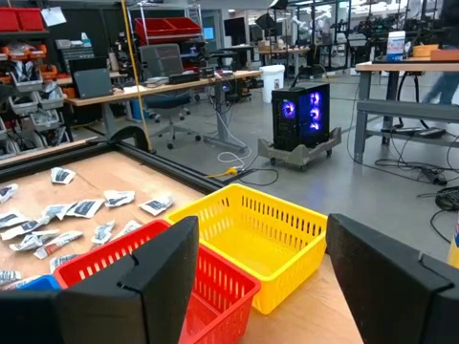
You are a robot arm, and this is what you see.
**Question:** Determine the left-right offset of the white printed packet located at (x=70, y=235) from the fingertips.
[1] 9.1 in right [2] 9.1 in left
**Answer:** [2]

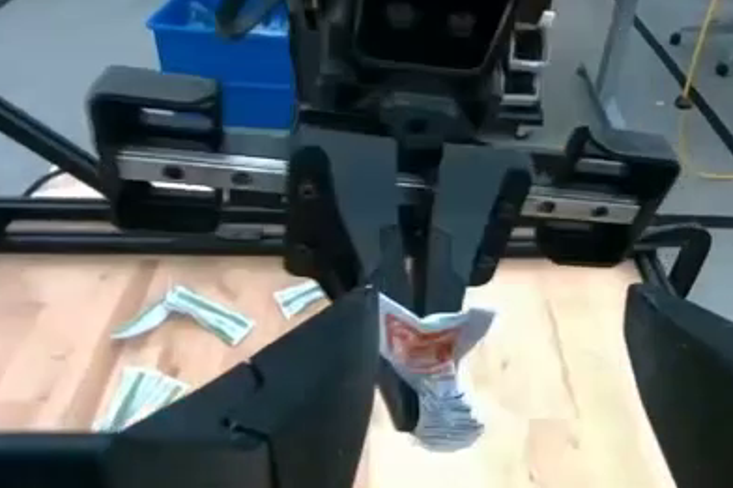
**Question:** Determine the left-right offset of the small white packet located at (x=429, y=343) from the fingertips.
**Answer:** 0.5 in left.

